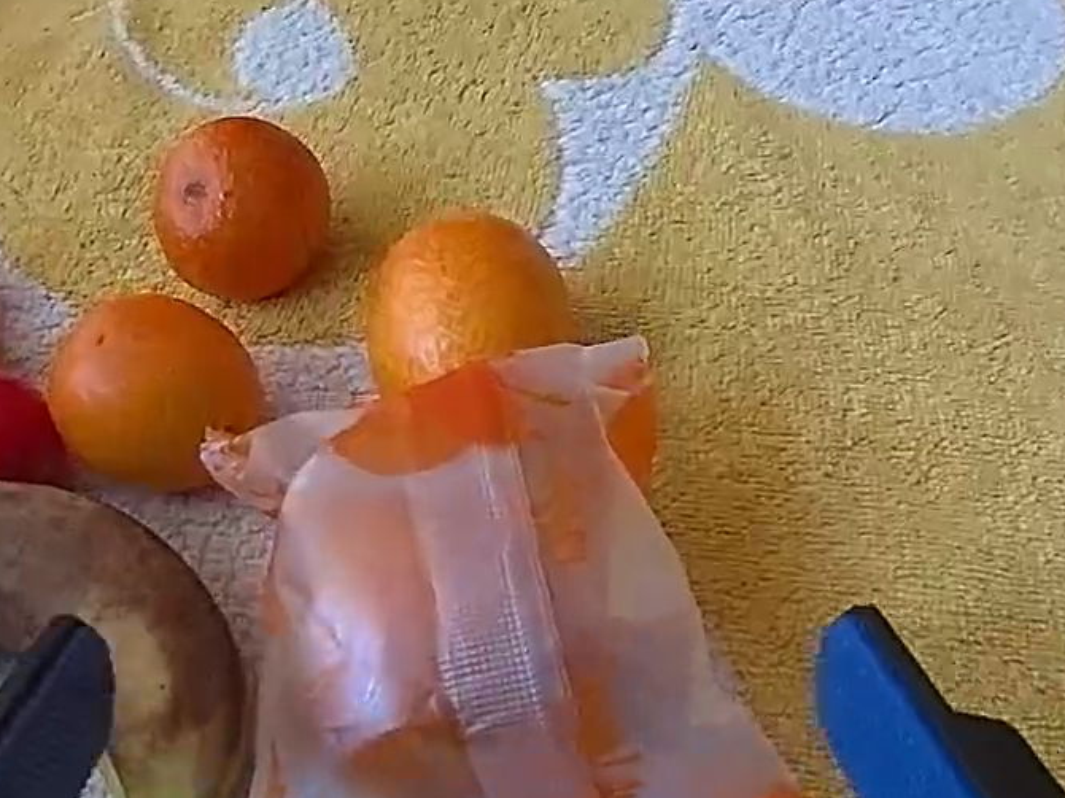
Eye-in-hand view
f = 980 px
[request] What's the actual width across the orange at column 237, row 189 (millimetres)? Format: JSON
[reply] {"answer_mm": 38}
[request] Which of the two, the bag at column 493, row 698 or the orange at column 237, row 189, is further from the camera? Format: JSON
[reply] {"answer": "orange"}
